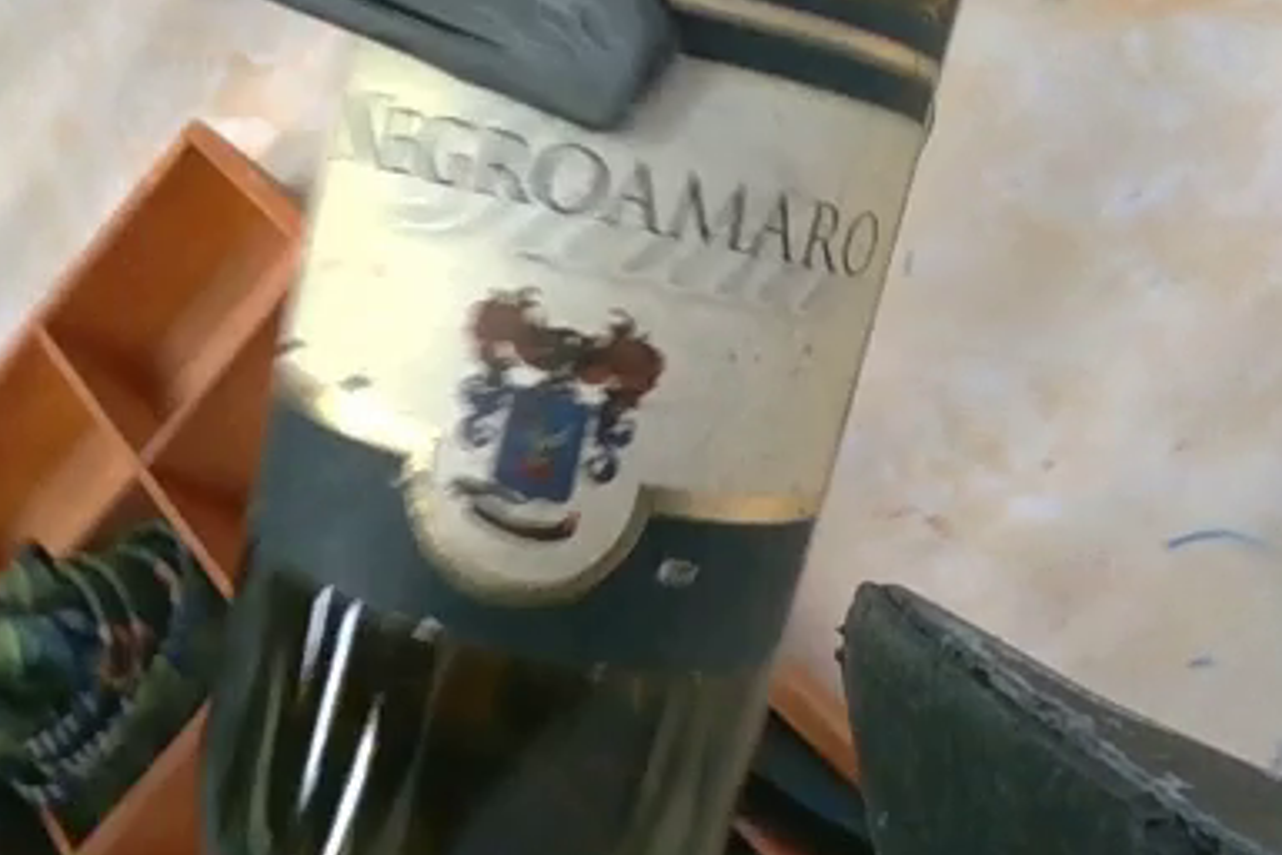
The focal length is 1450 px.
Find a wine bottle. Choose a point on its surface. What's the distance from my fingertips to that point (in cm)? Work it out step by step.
Where the fingertips would meet: at (409, 620), depth ≈ 14.9 cm
Wine bottle: at (589, 295), depth ≈ 16.0 cm
Ahead = object depth - fingertip depth = 16.0 - 14.9 = 1.1 cm
Right of the fingertips ≈ 2.0 cm
Down from the fingertips ≈ -3.4 cm
Distance = √(ahead² + right² + down²) = √(1.1² + 2.0² + (-3.4)²) = 4.1 cm
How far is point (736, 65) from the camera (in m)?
0.15
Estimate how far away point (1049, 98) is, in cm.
37.3
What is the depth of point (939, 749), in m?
0.12
